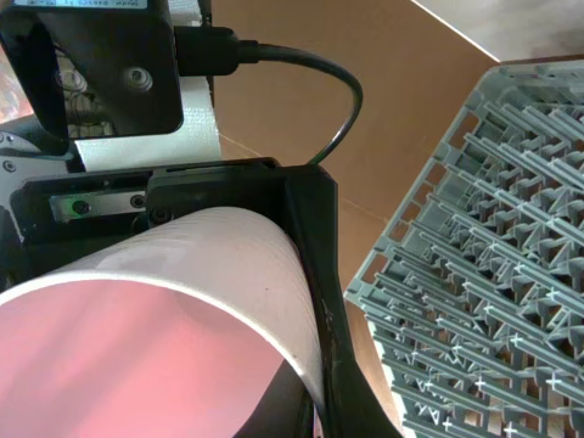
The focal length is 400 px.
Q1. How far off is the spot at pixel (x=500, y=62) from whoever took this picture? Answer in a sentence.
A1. The spot at pixel (x=500, y=62) lies at roughly 0.803 metres from the camera.

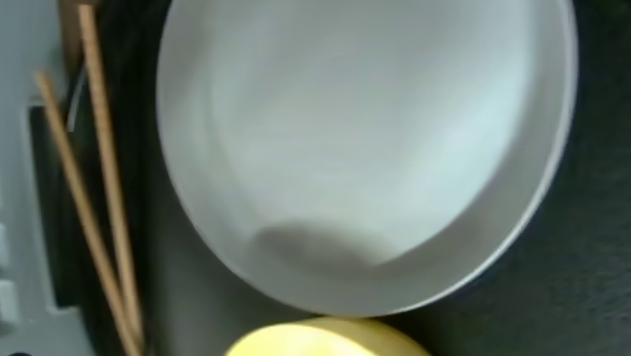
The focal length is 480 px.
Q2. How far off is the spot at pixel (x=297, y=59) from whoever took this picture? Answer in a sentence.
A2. The spot at pixel (x=297, y=59) lies at roughly 0.226 metres from the camera.

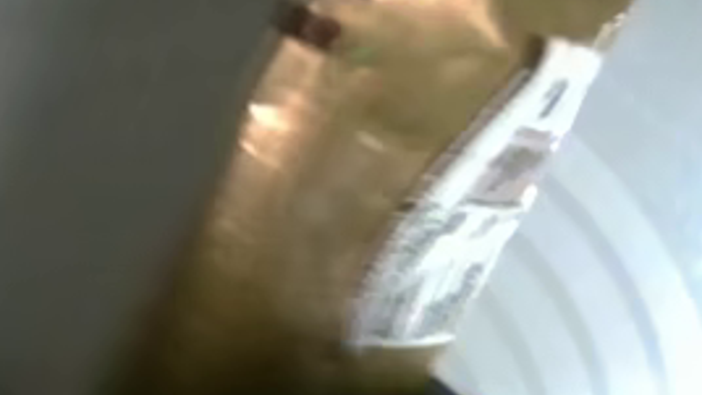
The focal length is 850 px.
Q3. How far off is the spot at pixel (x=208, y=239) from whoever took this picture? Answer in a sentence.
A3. The spot at pixel (x=208, y=239) lies at roughly 0.069 metres from the camera.

